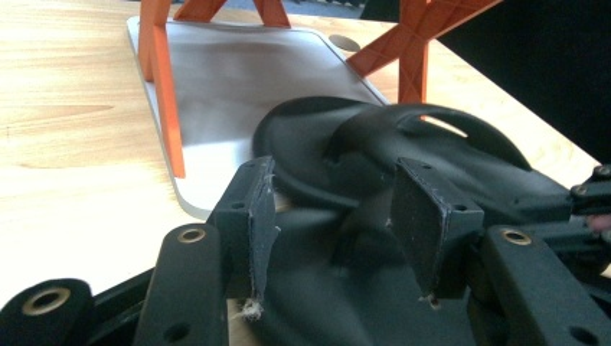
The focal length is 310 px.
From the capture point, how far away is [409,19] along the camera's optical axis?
1.009ft

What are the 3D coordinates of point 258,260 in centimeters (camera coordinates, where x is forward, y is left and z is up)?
(8.2, 1.2, -2.3)

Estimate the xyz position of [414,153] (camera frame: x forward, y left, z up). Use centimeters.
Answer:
(21.1, -7.3, 1.3)

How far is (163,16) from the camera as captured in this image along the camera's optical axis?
7.16 inches

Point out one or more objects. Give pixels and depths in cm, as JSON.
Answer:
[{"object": "orange leg", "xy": [164, 94], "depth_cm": 19.0}]

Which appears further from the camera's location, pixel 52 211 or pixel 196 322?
pixel 52 211

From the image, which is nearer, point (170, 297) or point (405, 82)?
point (170, 297)

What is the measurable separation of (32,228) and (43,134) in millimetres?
76

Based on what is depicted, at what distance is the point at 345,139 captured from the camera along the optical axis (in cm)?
22.6

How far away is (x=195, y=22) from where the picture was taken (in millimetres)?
356

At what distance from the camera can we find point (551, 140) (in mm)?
438

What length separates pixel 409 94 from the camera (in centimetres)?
32.0

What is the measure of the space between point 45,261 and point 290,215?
0.132 metres

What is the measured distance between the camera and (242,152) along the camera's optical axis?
0.241 meters

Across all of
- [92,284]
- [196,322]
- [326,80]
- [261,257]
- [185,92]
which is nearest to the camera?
[196,322]

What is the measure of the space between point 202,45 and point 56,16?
142 millimetres

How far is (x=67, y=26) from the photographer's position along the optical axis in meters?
0.302

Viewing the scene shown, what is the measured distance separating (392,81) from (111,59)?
0.327 metres
